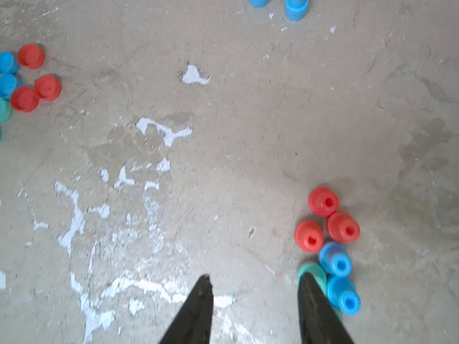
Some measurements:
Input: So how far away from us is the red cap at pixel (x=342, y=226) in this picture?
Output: 20.5 cm from the camera.
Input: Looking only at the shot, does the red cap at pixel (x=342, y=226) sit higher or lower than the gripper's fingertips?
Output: In the shot, the red cap at pixel (x=342, y=226) appears higher than the gripper's fingertips.
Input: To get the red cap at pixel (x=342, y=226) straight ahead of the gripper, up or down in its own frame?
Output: It's down.
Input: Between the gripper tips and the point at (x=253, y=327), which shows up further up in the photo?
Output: The gripper tips are further up in the photo.
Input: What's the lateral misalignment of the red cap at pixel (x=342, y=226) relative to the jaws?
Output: About 7.4 cm to the right, I think.
